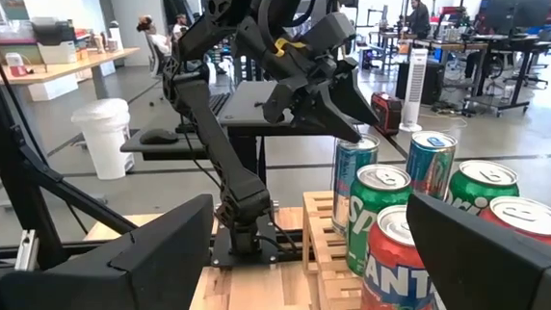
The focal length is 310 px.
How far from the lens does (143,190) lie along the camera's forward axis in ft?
8.005

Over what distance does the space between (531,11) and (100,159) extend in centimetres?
462.7

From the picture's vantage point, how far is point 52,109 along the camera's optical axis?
169.73 inches

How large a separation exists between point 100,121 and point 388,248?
2.600 metres

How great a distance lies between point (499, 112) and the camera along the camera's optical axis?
3843 millimetres

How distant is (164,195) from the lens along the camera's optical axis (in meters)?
2.358

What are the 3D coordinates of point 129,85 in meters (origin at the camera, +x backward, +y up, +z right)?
(-4.804, 1.072, -2.234)

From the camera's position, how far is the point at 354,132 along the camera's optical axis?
350mm

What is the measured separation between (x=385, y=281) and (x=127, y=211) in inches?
88.84

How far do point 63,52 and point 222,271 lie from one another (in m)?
2.252

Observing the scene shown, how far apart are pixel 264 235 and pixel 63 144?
340.1 cm

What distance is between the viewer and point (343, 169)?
382 mm

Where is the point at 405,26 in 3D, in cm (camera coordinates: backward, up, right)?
(-435.1, 183.8, 185.5)

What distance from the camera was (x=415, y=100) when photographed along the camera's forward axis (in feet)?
11.100

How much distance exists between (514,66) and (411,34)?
1393mm

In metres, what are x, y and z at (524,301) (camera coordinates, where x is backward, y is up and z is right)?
(-0.060, -0.029, 0.049)

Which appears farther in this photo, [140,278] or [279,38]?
[279,38]

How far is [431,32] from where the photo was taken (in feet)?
14.135

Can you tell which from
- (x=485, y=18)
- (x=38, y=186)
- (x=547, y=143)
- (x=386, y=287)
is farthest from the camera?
(x=485, y=18)

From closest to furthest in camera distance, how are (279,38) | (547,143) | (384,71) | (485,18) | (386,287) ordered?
1. (386,287)
2. (279,38)
3. (547,143)
4. (485,18)
5. (384,71)

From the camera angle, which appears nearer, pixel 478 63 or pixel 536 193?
pixel 536 193

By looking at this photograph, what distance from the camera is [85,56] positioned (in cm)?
246.1

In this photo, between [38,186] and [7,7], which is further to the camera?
[7,7]
